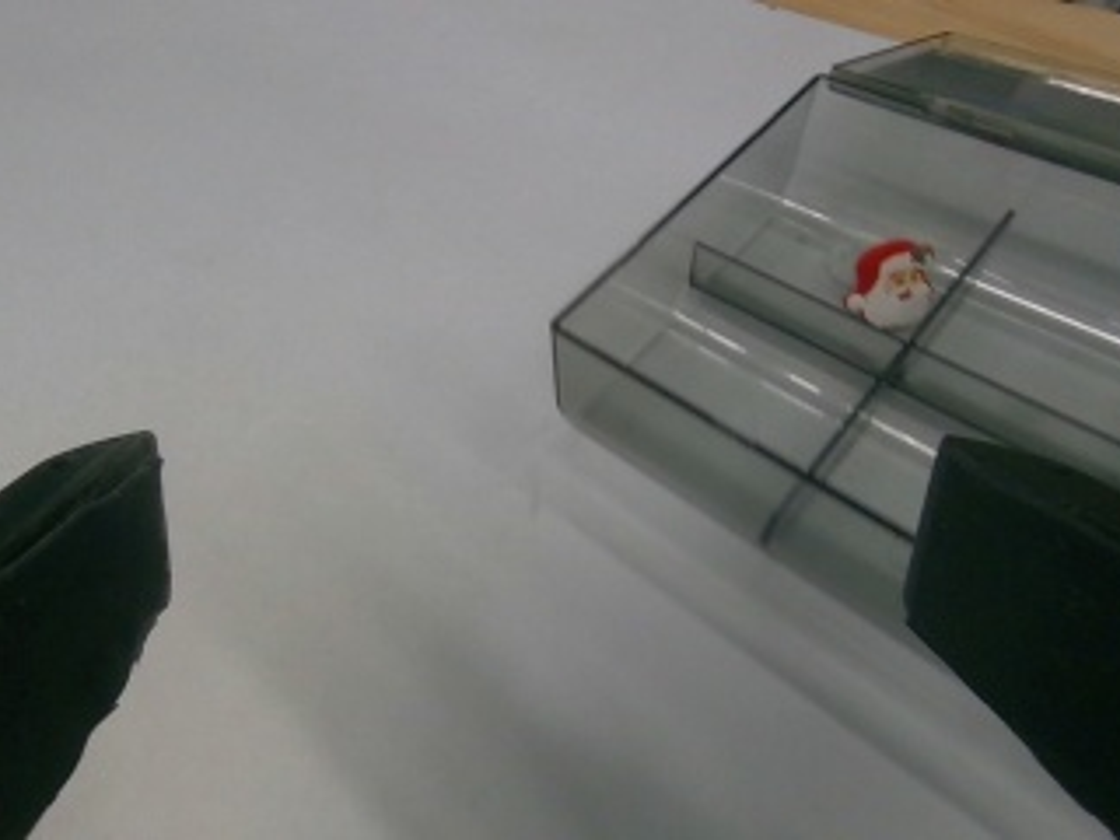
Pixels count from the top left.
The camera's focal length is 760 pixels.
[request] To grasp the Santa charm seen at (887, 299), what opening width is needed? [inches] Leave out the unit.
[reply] 0.7
